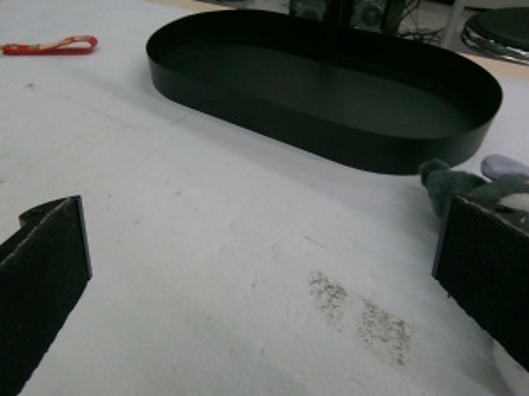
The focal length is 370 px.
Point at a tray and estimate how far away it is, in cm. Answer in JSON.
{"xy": [269, 119], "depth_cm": 26.3}
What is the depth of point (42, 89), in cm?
34.5
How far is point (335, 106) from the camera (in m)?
0.300
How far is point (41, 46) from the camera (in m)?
0.410
